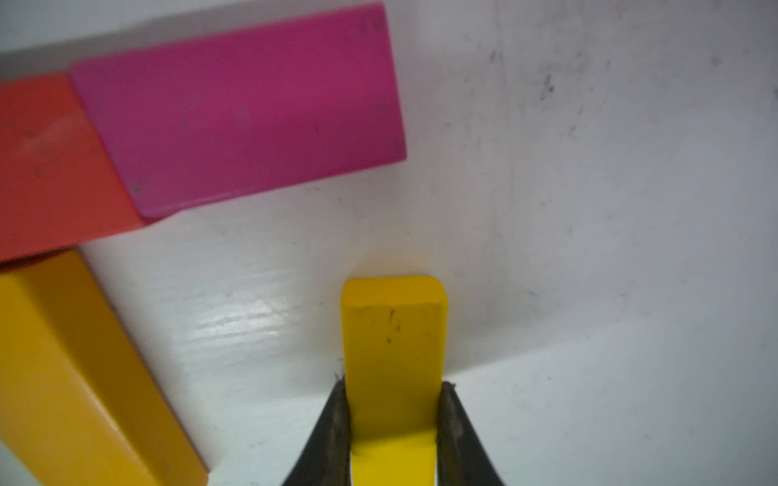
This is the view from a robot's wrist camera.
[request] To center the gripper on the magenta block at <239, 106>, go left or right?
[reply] left
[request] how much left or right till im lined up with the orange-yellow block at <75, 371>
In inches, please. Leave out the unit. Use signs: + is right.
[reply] -3.1
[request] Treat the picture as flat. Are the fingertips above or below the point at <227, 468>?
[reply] above
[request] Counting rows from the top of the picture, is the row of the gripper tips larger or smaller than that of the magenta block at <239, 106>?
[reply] larger
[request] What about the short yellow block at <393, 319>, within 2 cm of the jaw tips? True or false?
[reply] false
